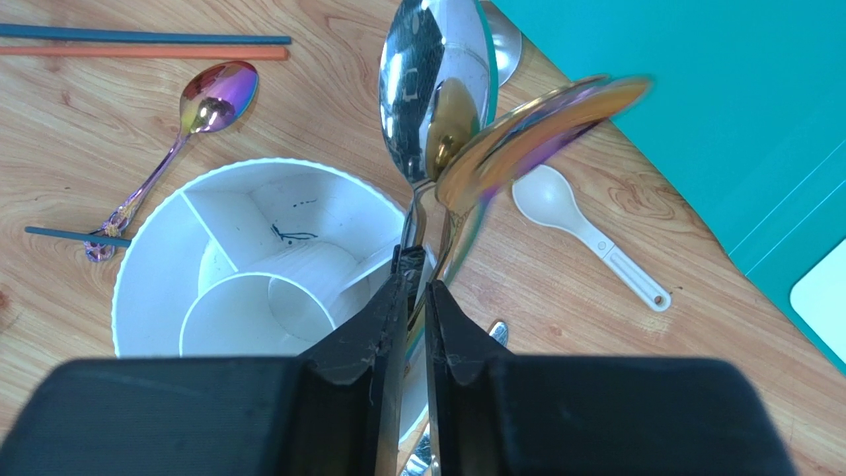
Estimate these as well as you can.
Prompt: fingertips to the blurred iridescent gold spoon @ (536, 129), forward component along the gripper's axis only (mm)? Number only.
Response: 20

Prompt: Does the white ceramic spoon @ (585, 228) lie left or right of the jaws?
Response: right

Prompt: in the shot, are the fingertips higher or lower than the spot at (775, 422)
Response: higher

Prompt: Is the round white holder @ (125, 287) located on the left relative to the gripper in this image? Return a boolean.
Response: true

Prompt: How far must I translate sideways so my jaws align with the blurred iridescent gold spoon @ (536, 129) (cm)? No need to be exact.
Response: right by 3

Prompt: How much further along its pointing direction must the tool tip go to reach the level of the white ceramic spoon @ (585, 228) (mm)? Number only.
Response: 91

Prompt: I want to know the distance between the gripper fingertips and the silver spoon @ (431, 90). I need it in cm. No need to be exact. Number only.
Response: 7

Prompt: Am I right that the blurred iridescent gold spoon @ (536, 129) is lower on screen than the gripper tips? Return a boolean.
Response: false

